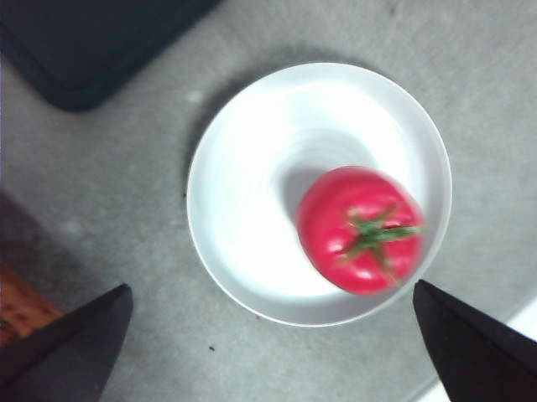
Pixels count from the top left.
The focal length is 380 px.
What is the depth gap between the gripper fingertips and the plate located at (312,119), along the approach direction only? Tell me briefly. Something like 16.9 centimeters.
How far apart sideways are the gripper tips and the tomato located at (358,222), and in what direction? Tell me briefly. Around 4.8 centimeters right.
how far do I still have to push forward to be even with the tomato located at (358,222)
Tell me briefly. Close to 10.1 centimeters.
